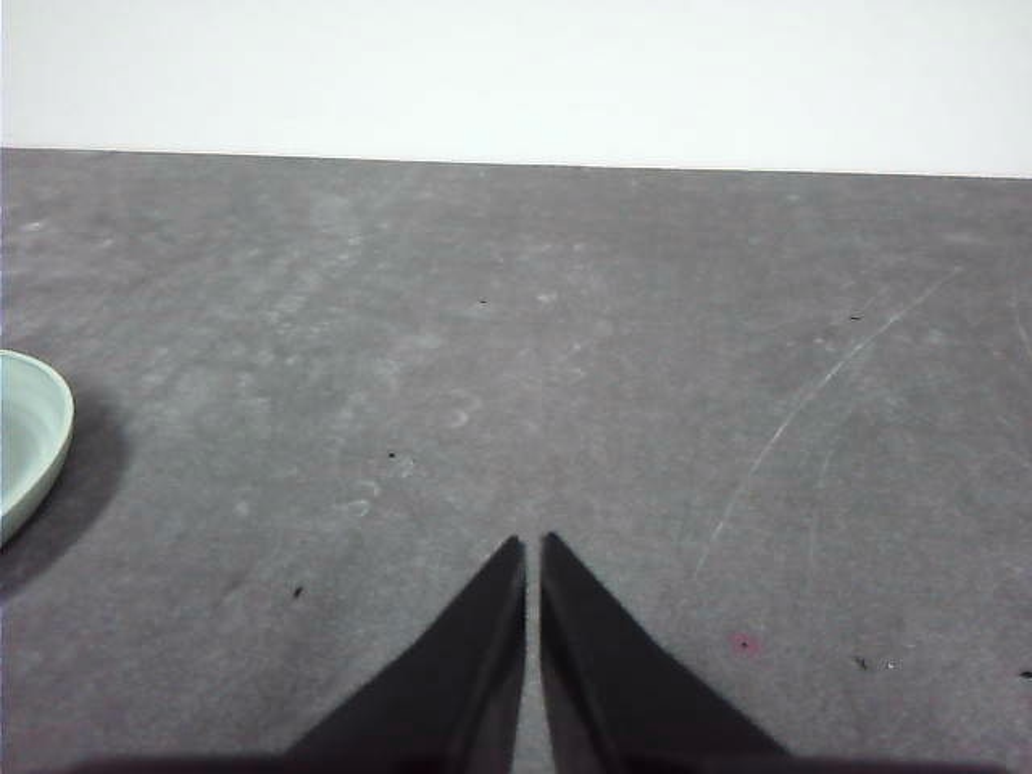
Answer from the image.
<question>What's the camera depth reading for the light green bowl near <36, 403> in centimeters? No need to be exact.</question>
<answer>Looks like 34 cm.</answer>
